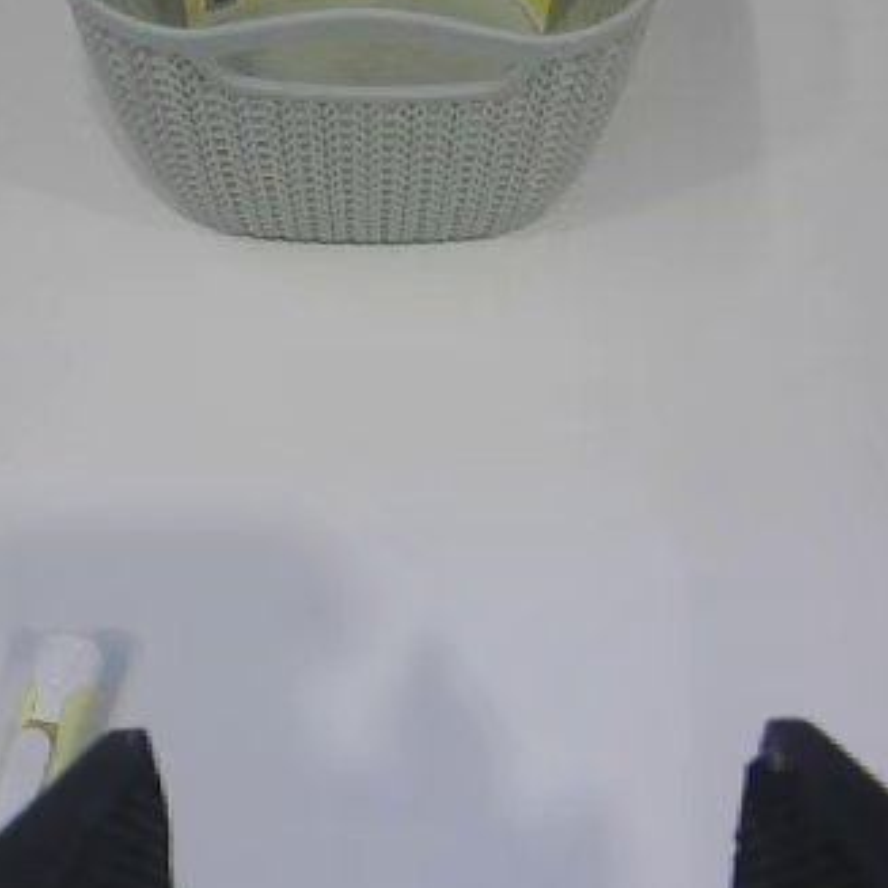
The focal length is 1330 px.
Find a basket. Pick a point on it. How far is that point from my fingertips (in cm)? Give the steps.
Where the fingertips would meet: pixel (449, 764), depth ~ 12.1 cm
Basket: pixel (259, 148), depth ~ 33.8 cm
Forward = object depth - fingertip depth = 33.8 - 12.1 = 21.7 cm
Right of the fingertips ~ -5.0 cm
Down from the fingertips ~ -11.1 cm
Total distance = sqrt(forward**2 + right**2 + down**2) = sqrt(21.7**2 + (-5.0)**2 + (-11.1)**2) = 24.9 cm
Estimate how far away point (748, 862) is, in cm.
11.5
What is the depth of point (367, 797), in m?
0.315
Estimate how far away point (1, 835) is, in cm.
9.7
